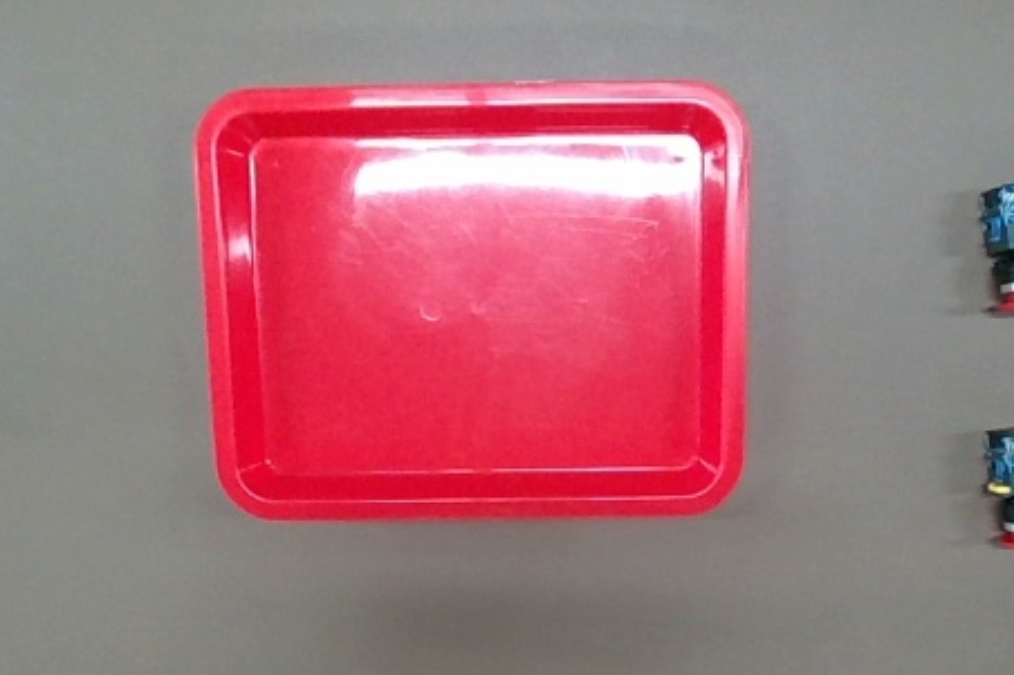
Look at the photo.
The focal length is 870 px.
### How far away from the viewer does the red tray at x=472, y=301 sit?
About 56.6 cm.

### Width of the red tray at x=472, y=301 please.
roughly 33.7 cm

